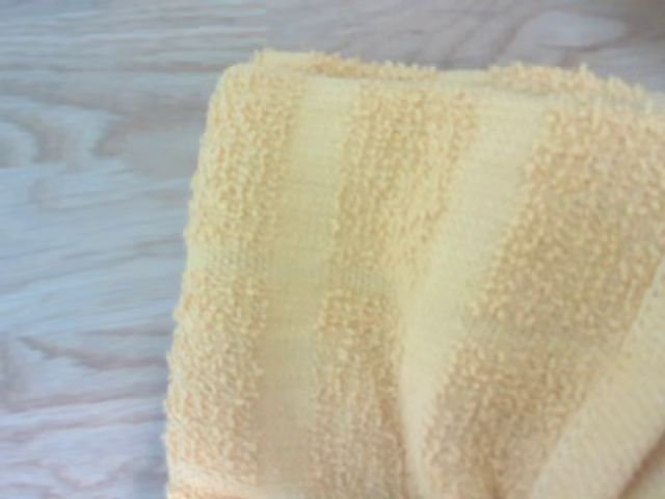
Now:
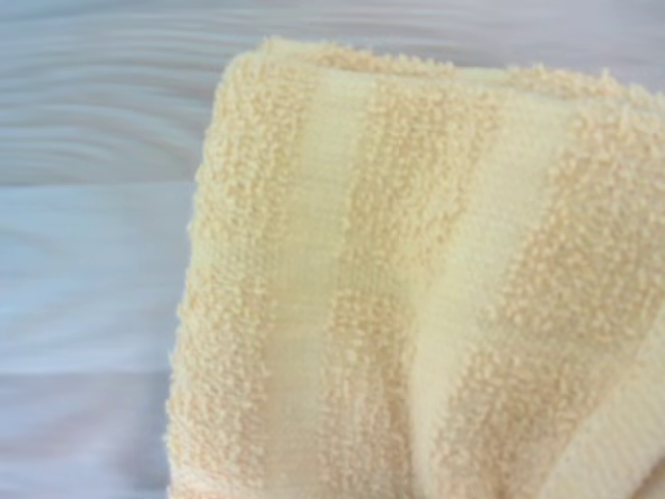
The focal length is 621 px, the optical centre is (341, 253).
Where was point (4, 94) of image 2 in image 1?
out of view
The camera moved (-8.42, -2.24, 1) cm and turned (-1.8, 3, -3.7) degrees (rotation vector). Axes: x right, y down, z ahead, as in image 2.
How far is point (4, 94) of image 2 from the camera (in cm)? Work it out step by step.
In image 1: out of view, so can't triangulate
Depth by eye ≈ 18.9 cm
